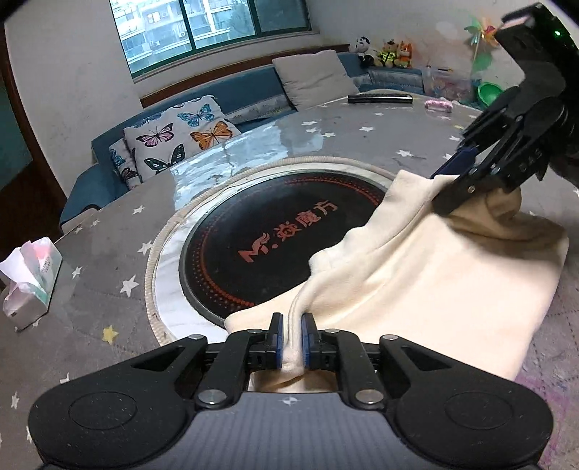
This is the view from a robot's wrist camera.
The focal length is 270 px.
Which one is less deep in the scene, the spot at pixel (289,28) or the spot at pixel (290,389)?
spot at pixel (290,389)
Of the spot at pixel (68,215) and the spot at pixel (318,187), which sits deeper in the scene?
spot at pixel (68,215)
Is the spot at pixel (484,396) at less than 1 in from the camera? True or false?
false
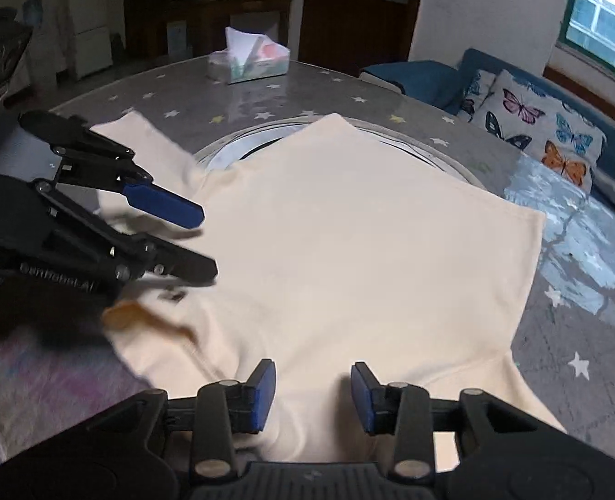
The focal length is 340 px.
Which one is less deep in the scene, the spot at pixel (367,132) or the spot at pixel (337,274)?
spot at pixel (337,274)
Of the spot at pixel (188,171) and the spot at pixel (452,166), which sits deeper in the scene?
spot at pixel (452,166)
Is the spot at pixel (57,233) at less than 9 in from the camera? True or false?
true
